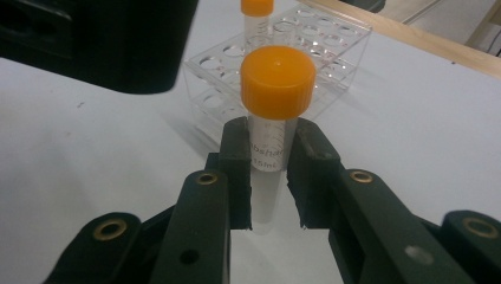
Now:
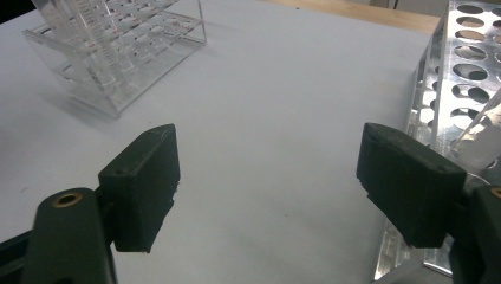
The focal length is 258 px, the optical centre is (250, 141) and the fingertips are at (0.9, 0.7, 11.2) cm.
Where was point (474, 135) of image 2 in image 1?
out of view
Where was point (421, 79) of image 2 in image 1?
out of view
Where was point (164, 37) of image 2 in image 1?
[317, 82]
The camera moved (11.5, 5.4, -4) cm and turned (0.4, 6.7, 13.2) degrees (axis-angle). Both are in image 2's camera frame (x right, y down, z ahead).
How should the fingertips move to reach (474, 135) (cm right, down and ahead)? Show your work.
Match in image 1: out of view, so can't triangulate
Estimated depth: about 11.2 cm
Right of the camera: about 9.9 cm
Down from the camera: about -0.3 cm
Offset = (right, down, depth) - fingertips = (9.9, -0.3, 11.2) - (0.9, 0.7, 11.2) = (9.0, -1.0, 0.0) cm
Would closing now pinch that exact spot? no
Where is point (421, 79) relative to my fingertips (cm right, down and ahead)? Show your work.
Match in image 1: out of view, so can't triangulate
Estimated depth: about 25.0 cm
Right of the camera: about 16.8 cm
Down from the camera: about -6.1 cm
Offset = (right, down, depth) - fingertips = (16.8, -6.1, 25.0) - (0.9, 0.7, 11.2) = (15.9, -6.8, 13.8) cm
Would closing now pinch that exact spot? no
